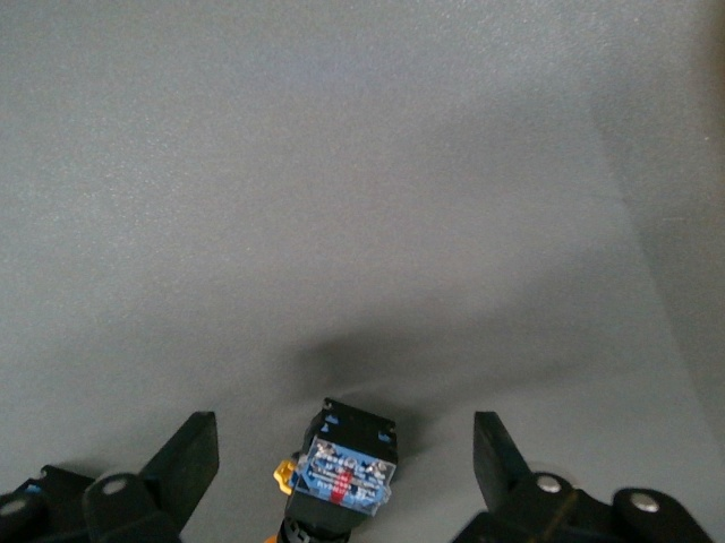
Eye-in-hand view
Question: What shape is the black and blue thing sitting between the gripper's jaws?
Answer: It is roughly a rectangular block.

Question: how far away is the spot at pixel (521,494) from the camera in this shot
(Unit: m) Digits only.
Answer: 0.101

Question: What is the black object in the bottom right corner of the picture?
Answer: A gripper finger

Question: Figure out the depth difference between the spot near (340,475) and the closer spot at pixel (188,470)
(Unit: m) Digits only.
Answer: 0.035

Question: Depth to the spot at pixel (428,316), please. (Unit: m) Digits only.
Answer: 0.177

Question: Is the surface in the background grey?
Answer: Yes, the background surface is grey.

